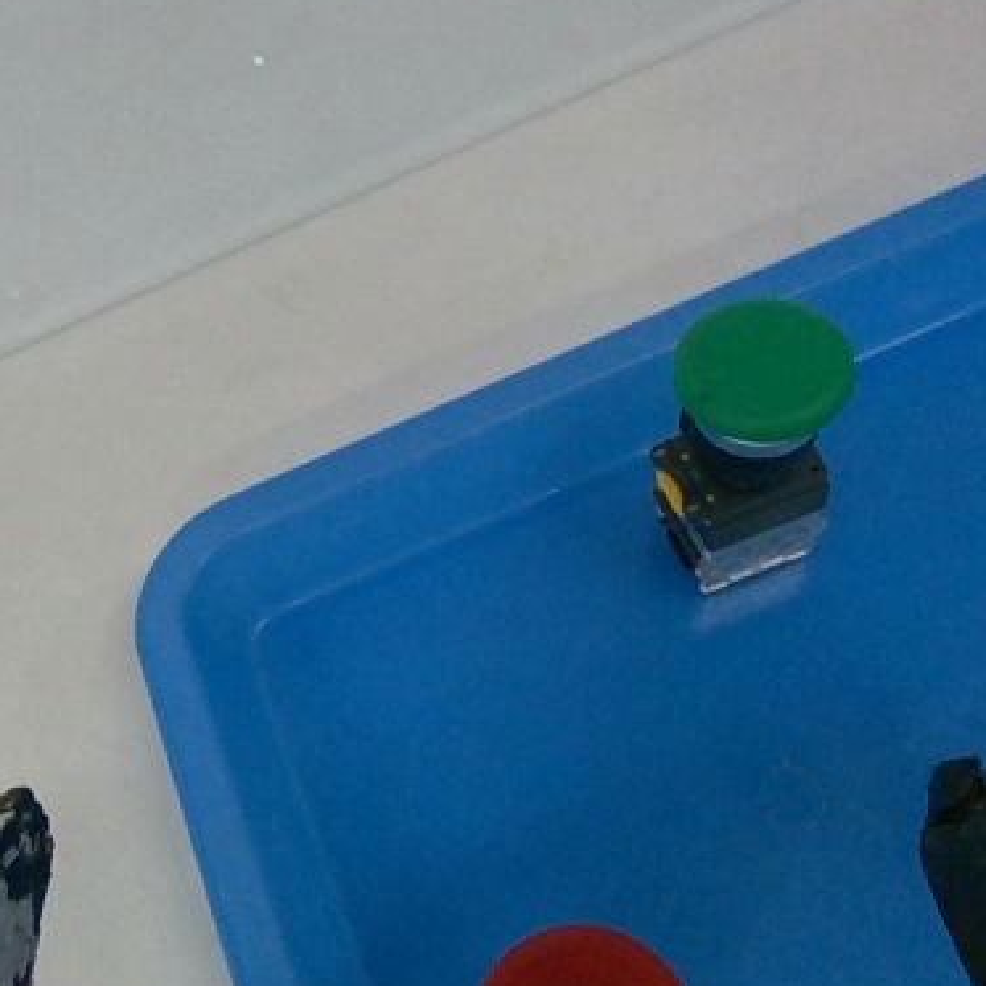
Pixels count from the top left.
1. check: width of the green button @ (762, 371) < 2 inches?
Yes
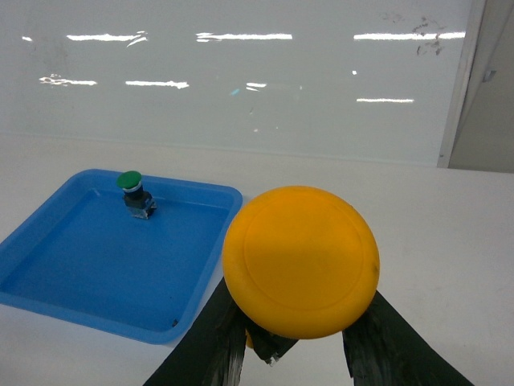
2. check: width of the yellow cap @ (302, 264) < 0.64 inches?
No
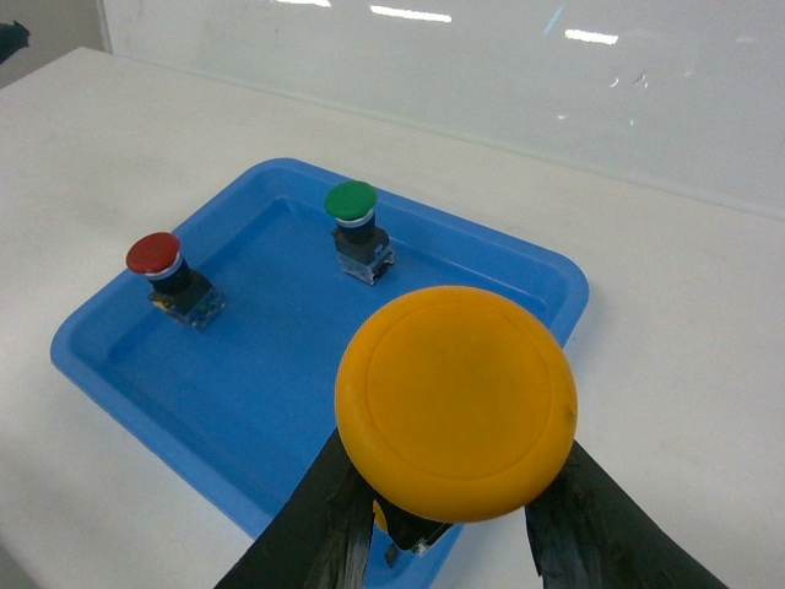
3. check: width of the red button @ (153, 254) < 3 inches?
Yes
